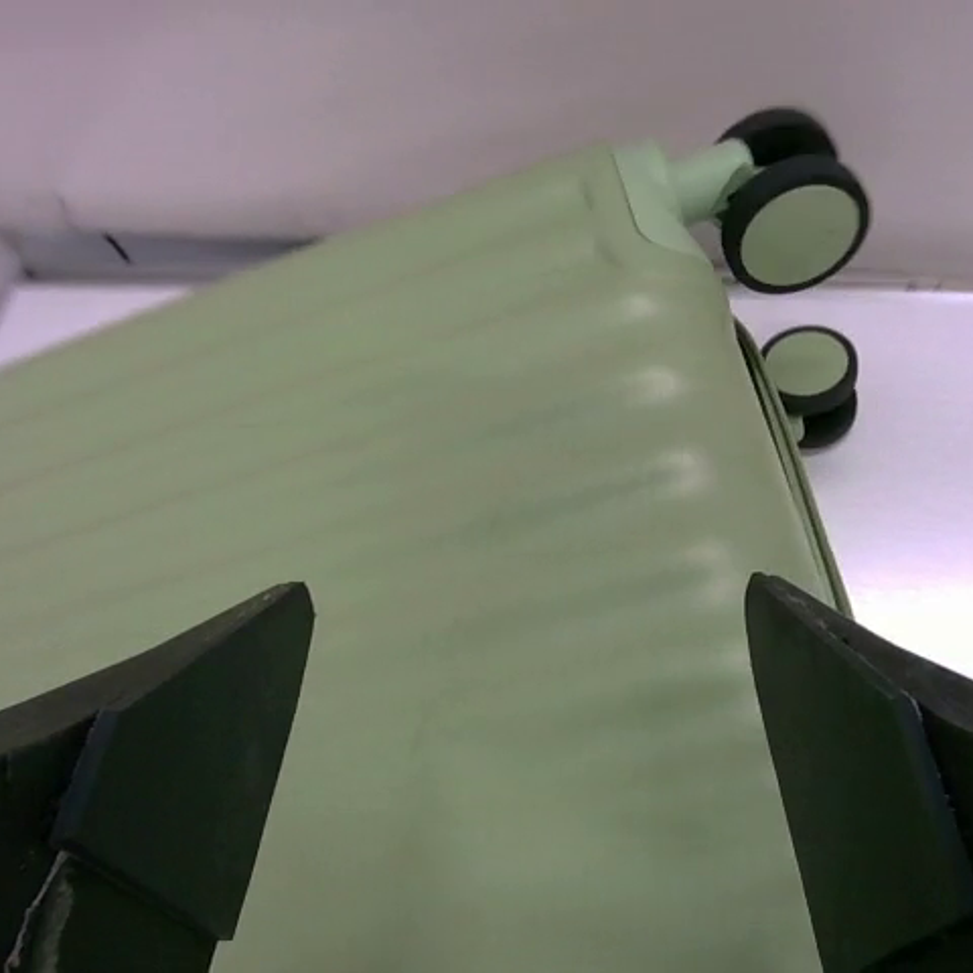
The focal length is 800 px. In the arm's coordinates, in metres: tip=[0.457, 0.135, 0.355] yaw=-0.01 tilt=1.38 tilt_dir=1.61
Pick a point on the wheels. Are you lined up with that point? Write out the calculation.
Wheels: pixel (795, 213)
Spot straight below the gripper: (625, 705)
Gap right in the picture ≈ 0.075 m
Gap up in the picture ≈ 0.203 m
Picture right, in the arm's axes = (cos(yaw), sin(yaw)) = (cos(-0.01), sin(-0.01)) = (1.000, -0.010)
Picture up, in the arm's axes = (-sin(yaw), cos(yaw)) = (0.010, 1.000)
Move = gap right · picture right + gap up · picture up = 0.075 · (1.000, -0.010) + 0.203 · (0.010, 1.000) = (0.077, 0.202) m
New position = tip + move = (0.457, 0.135) + (0.077, 0.202) = (0.534, 0.337) m
Length of the move = √(0.077² + 0.202²) = 0.216 m
Lined up (within 0.02 m)? 0.216 ≥ 0.02, so no
